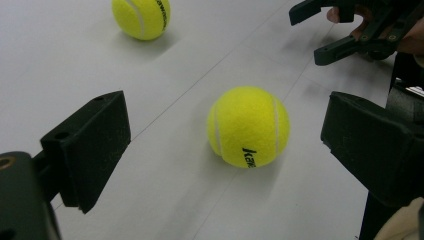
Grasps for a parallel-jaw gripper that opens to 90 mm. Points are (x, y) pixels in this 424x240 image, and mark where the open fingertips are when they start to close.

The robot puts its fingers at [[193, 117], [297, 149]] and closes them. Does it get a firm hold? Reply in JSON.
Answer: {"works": true}

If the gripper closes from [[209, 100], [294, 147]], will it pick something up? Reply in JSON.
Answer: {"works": true}

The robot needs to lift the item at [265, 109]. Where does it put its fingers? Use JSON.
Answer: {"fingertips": [[199, 107], [295, 158]]}

